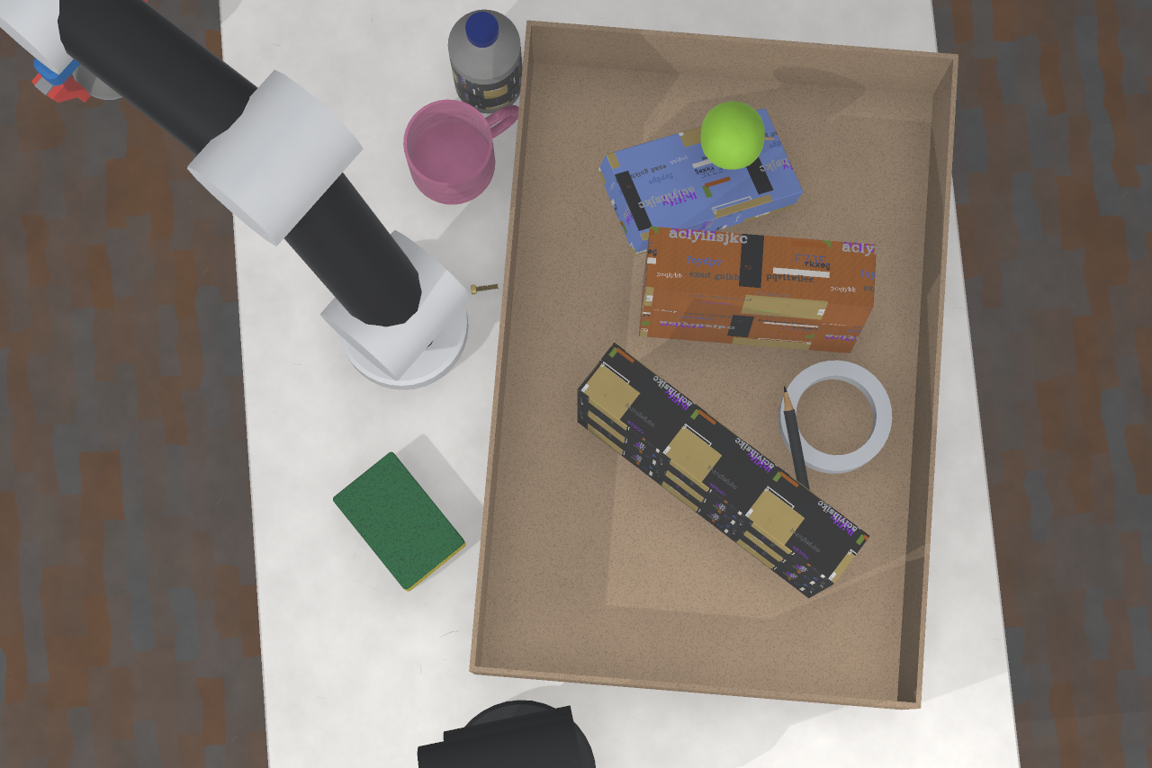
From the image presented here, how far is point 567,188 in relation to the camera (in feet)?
7.081

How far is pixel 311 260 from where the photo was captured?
1.848m

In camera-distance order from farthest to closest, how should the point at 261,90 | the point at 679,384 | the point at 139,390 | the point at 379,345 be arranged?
the point at 139,390
the point at 679,384
the point at 379,345
the point at 261,90

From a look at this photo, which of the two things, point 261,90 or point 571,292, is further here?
point 571,292

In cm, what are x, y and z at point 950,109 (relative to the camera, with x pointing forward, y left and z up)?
(205.0, -34.5, 25.3)

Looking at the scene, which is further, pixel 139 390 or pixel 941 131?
pixel 139 390

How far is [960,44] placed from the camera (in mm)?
2865

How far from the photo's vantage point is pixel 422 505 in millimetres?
2080

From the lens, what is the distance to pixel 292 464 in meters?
2.120

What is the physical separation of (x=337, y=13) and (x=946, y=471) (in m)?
0.740

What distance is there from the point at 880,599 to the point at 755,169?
0.422 meters

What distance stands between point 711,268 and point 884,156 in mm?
282

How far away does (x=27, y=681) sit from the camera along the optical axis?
2.740 meters

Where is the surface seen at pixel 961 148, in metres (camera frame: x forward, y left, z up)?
(2.844, -0.492, 0.300)

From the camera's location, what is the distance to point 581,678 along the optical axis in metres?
1.970

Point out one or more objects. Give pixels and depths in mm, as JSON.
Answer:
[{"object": "mug", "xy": [454, 149], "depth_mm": 2163}, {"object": "sponge", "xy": [399, 522], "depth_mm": 2078}]

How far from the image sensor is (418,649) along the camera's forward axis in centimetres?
209.3

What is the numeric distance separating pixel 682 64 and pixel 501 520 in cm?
47.1
